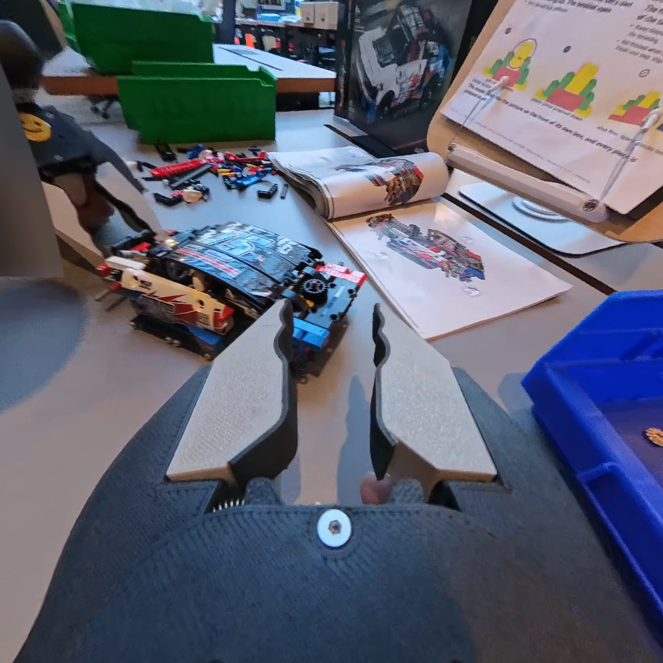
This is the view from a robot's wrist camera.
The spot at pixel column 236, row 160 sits 20 inches from the camera.
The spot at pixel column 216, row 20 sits 115 inches from the camera.
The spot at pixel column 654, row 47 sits 11 inches from the camera.
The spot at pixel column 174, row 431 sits 3 inches from the camera.
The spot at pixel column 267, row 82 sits 25 inches from the camera.
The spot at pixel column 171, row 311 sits 9 inches from the camera.
